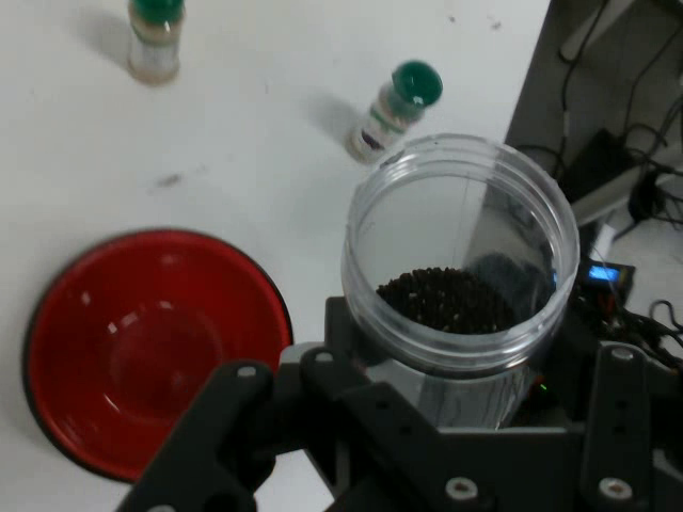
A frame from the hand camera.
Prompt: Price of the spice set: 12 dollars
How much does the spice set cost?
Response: 12 dollars

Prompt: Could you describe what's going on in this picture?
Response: A black robotic gripper is holding a clear plastic jar with small dark pieces inside. A red bowl and two small bottles with green caps are nearby on a white table. Cables and some electronics can be seen off to the right.

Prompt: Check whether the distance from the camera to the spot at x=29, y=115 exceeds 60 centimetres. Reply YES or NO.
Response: NO

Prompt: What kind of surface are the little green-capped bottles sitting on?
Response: They are on a white tabletop with a few small smudges.

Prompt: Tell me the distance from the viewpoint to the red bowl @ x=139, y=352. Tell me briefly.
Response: The camera is separated from the red bowl @ x=139, y=352 by 43.2 centimetres.

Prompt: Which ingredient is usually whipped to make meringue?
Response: Egg whites, usually with sugar

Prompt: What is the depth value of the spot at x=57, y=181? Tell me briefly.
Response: Along the camera's viewing axis, the spot at x=57, y=181 is 45.8 centimetres out.

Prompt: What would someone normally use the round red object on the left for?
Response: It's a bowl, normally used for holding or serving food.

